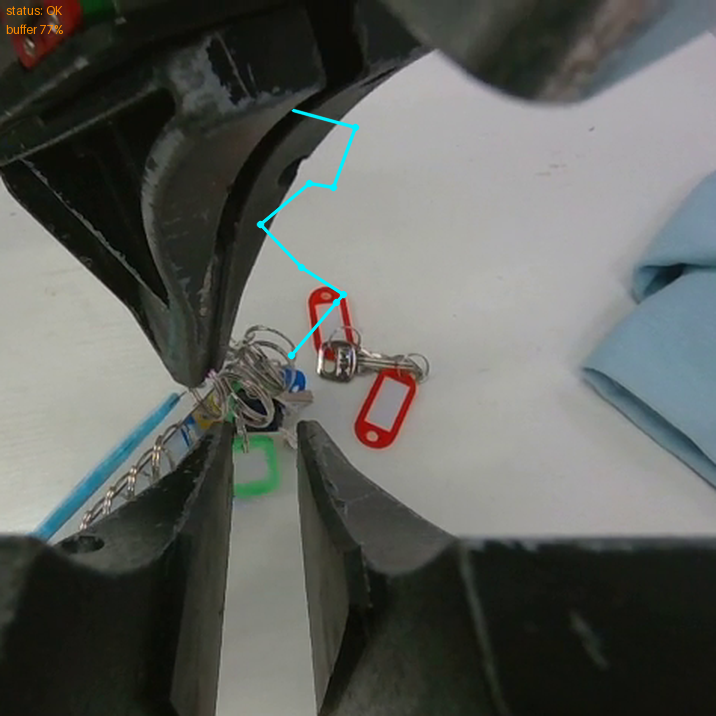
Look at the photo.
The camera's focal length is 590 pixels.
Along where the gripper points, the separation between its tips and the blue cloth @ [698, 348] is 11.2 cm.
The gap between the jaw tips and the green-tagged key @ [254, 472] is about 14.3 cm.
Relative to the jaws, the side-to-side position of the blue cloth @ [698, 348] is 21.9 cm to the right.
